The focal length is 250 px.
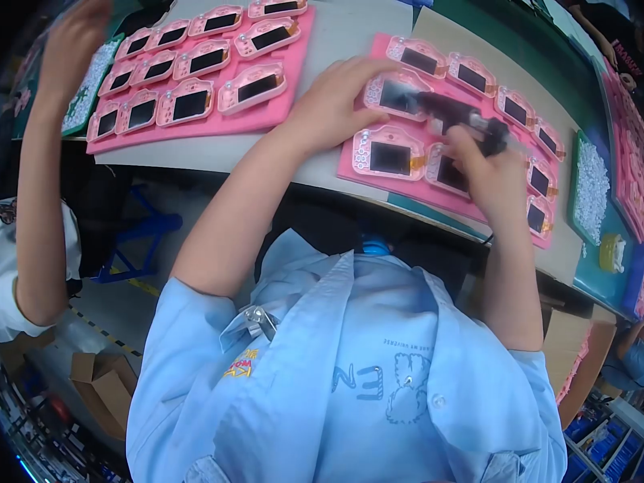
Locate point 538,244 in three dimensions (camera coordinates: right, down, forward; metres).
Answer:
(0.340, -0.001, 0.278)

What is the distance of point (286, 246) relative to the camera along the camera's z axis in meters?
0.44

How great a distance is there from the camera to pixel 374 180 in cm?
26.7

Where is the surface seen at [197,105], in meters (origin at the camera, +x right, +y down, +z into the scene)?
(-0.159, -0.171, 0.248)

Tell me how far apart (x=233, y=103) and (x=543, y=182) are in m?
0.47

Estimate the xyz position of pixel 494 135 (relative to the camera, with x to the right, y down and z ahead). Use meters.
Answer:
(0.147, -0.095, 0.161)

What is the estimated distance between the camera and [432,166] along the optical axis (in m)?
0.26

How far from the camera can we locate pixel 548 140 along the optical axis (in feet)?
0.85

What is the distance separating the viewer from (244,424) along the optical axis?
110 millimetres

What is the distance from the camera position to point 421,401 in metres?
0.14

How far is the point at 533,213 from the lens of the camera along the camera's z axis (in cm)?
27.3

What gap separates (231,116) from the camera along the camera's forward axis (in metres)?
0.26

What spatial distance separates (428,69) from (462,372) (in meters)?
0.34

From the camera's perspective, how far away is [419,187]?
269 millimetres
